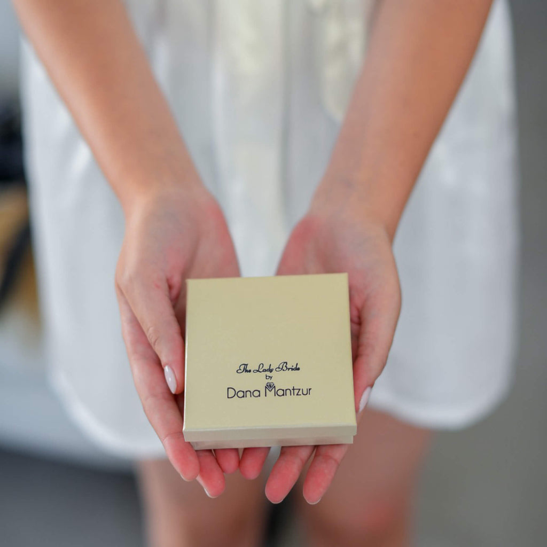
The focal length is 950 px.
* **sensor-to-cream gift box at <268, 361> distance:** 491 mm
* **grip width for the cream gift box at <268, 361>:** 89 mm
